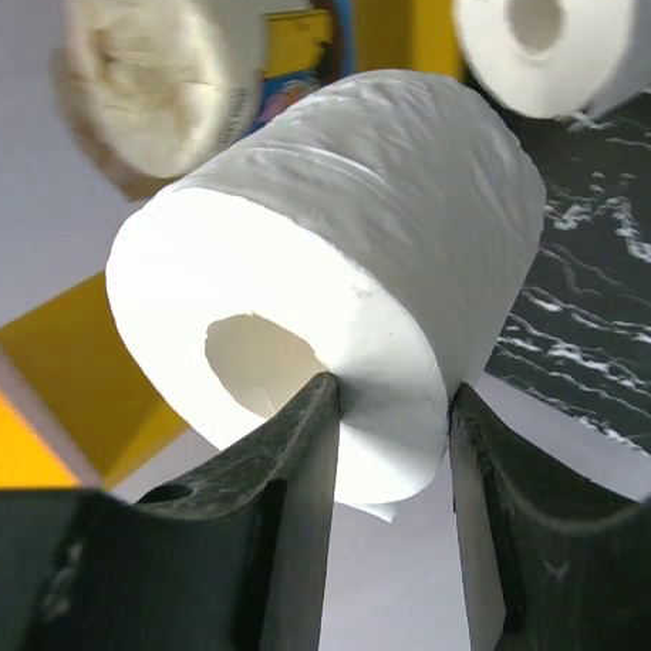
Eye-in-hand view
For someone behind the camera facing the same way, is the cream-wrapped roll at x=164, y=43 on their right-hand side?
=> No
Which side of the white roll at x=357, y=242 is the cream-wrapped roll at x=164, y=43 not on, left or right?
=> Right
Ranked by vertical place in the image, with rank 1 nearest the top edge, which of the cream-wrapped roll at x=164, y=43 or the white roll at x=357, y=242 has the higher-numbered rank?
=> The white roll
